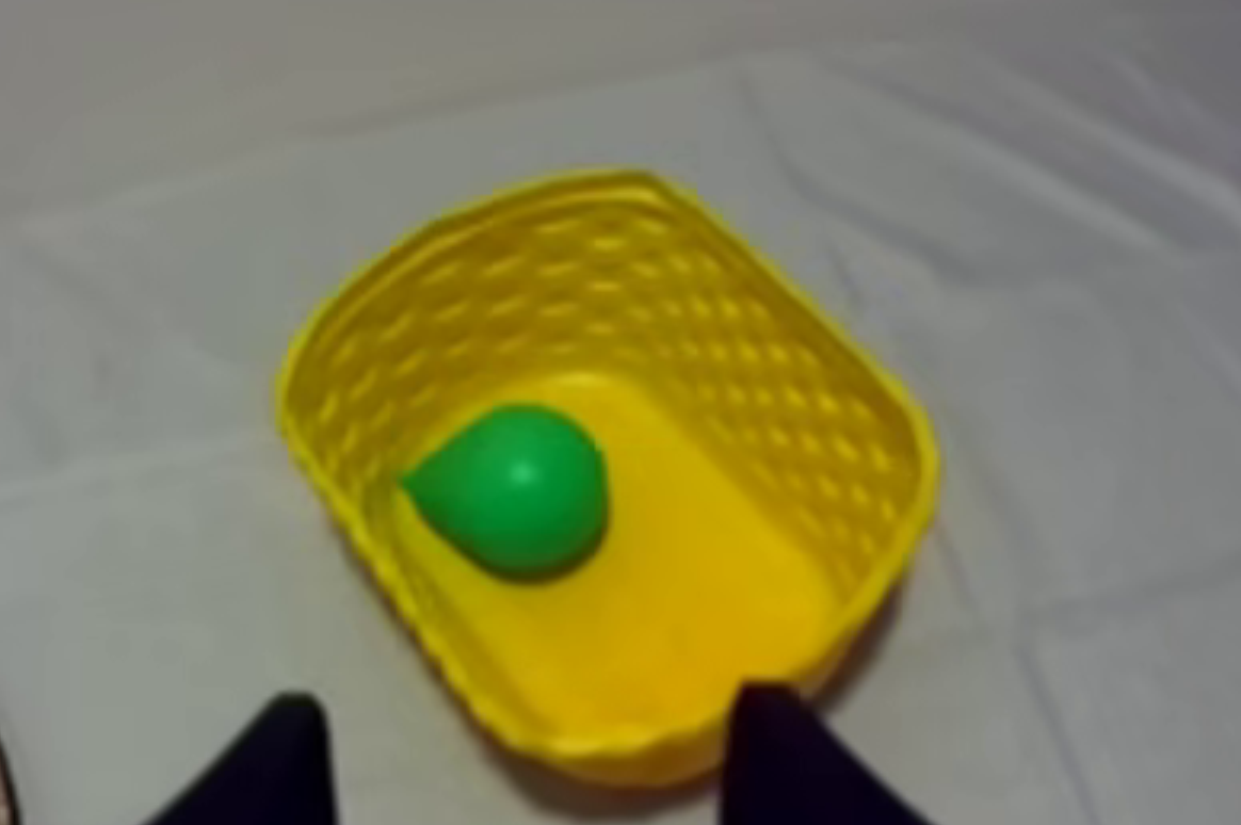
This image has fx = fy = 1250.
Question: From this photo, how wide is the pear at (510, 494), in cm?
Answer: ~6.7 cm

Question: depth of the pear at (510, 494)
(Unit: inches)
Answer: ~18.3 in

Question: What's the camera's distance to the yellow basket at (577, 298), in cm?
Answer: ~51.2 cm

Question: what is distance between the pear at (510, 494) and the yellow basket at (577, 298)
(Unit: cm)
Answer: ~9.4 cm

